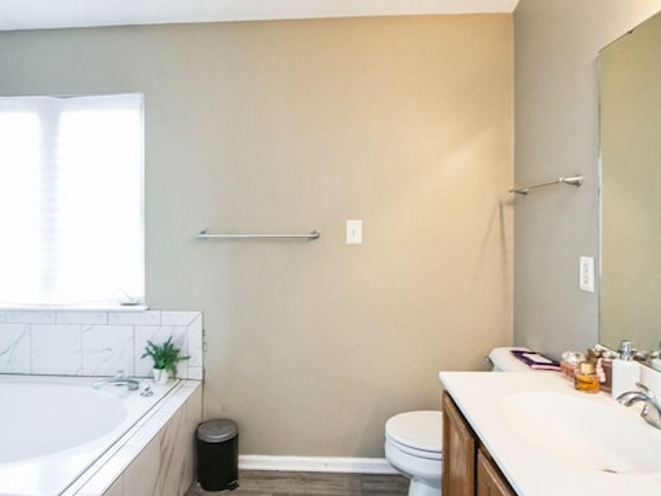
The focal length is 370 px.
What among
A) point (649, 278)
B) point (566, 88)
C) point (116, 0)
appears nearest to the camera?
point (649, 278)

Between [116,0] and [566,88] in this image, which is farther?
[116,0]

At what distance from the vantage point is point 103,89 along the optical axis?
79.6 inches

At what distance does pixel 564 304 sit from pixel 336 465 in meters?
1.44

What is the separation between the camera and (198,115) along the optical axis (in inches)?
79.7

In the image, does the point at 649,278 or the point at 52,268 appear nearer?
the point at 649,278

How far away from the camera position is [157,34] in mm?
2012

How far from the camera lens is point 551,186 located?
1.66 meters

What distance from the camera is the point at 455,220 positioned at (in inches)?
80.5

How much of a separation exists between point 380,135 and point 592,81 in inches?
37.0

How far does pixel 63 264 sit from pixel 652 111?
8.83 ft

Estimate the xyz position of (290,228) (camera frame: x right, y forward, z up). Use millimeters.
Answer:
(-233, 2049, 110)

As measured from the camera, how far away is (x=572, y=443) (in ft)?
3.82

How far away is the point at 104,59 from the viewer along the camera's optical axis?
2019 millimetres

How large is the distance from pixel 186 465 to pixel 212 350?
563 mm

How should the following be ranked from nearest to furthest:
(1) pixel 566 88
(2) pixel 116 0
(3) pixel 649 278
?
(3) pixel 649 278
(1) pixel 566 88
(2) pixel 116 0

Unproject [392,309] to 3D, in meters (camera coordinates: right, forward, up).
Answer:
(0.33, 2.07, -0.33)

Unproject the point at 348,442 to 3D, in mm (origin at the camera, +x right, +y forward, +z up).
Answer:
(93, 2108, -1073)

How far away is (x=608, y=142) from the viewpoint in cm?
129

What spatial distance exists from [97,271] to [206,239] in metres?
0.66

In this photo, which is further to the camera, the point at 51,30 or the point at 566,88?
the point at 51,30

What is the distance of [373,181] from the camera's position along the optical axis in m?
2.04

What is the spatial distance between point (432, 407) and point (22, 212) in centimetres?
258
